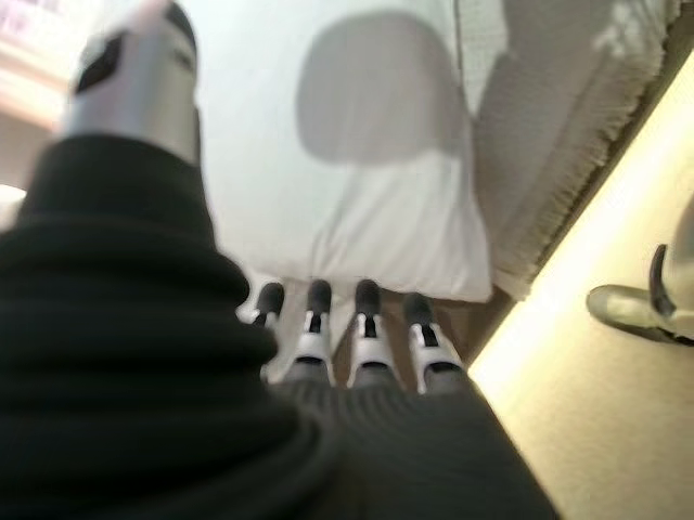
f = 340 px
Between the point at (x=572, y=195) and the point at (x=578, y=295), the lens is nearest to the point at (x=572, y=195).
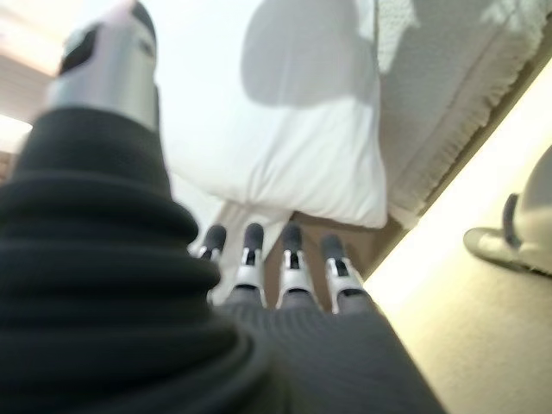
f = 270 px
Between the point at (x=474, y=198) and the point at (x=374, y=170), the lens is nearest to the point at (x=374, y=170).
